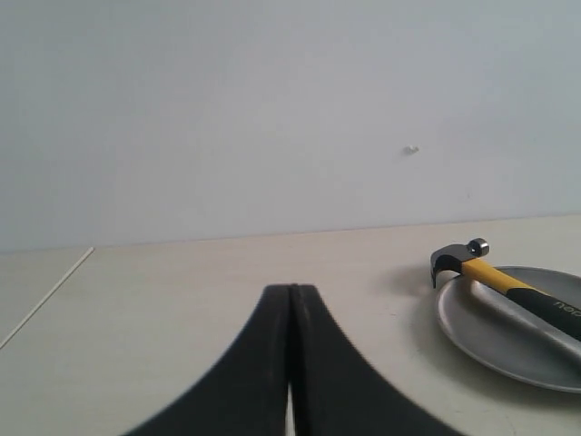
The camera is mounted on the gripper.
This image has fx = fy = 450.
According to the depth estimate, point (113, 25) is 0.60 m from the camera.
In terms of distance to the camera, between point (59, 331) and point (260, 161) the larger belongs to point (260, 161).
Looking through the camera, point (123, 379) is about 0.45 m away.
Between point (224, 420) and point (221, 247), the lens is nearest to point (224, 420).
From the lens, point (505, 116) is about 0.64 m away.
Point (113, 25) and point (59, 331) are 0.39 m apart.
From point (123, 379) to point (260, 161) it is 0.35 m.
